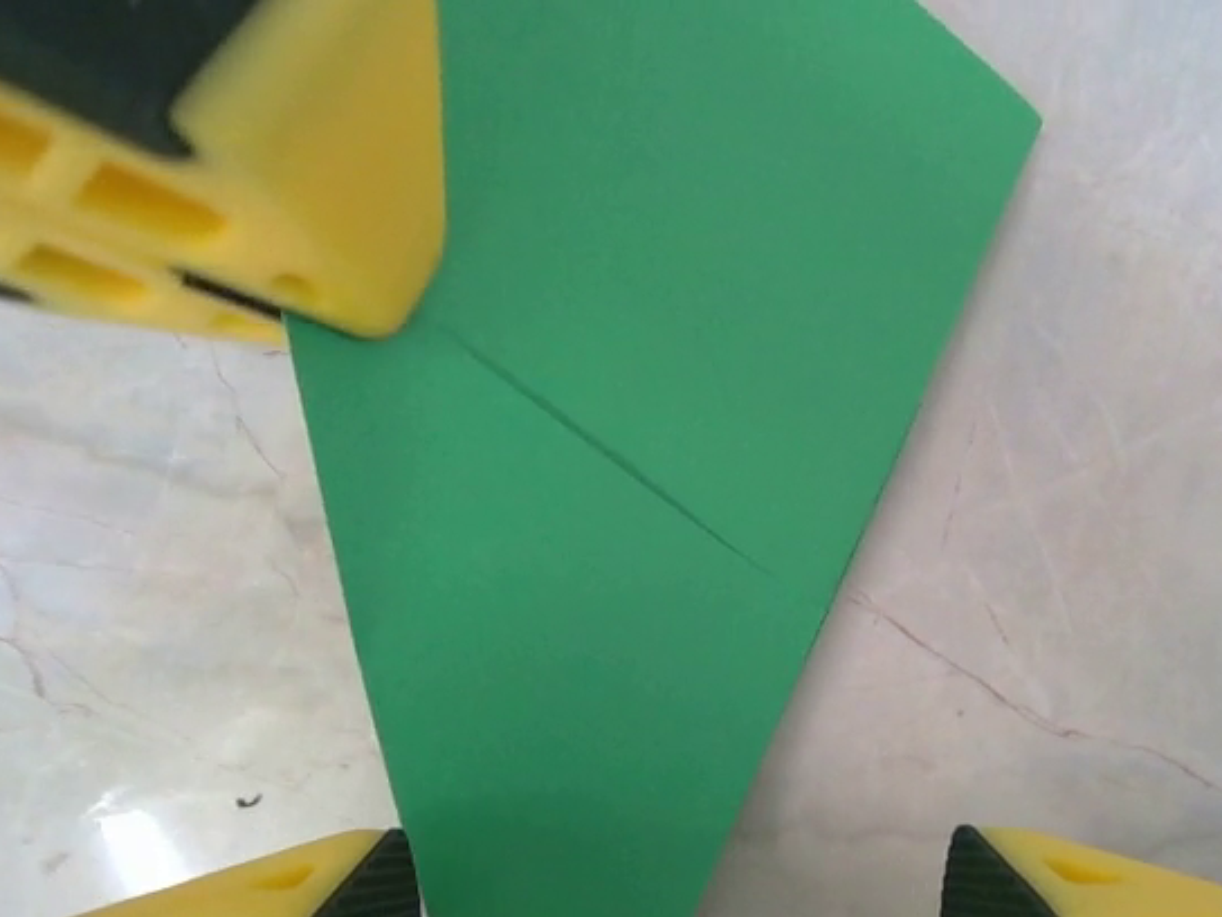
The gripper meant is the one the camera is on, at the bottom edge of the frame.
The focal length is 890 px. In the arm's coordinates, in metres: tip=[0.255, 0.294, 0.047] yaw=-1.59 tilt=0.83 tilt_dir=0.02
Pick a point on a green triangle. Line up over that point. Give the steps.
Green triangle: pixel (632, 450)
Spot straight below the gripper: (687, 876)
Error right in the picture: about -0.006 m
Error up in the picture: about 0.054 m
Picture right, in the arm's axes = (cos(yaw), sin(yaw)) = (cos(-1.59), sin(-1.59)) = (-0.019, -1.000)
Picture up, in the arm's axes = (-sin(yaw), cos(yaw)) = (1.000, -0.019)
Move = error right * picture right + error up * picture up = -0.006 * (-0.019, -1.000) + 0.054 * (1.000, -0.019) = (0.054, 0.005) m
Goal = tip + move = (0.255, 0.294) + (0.054, 0.005) = (0.309, 0.299) m
Length of the move = sqrt(0.054^2 + 0.005^2) = 0.054 m
Lined up before moving (within 0.02 m)? 0.054 >= 0.02, so no
